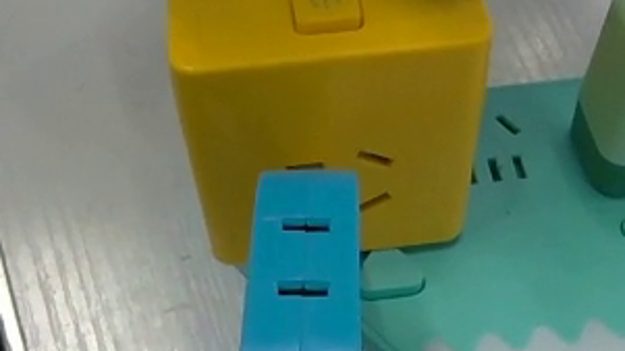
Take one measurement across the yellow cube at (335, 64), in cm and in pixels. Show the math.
Real size ≈ 5.6 cm
Edge pixels: (174, 81), (488, 49)
Apparent size = √((488 - 174)² + (81 - 49)²) = 316 px
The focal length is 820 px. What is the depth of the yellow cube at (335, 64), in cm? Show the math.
Depth = focal length × real size / apparent size = 820 × 5.6 / 316 = 14.5 cm
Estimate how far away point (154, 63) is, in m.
0.259
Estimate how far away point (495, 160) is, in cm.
20.7
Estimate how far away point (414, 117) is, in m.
0.157
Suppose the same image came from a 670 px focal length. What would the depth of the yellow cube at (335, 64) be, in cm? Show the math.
Depth = focal length × real size / apparent size = 670 × 5.6 / 316 = 11.9 cm
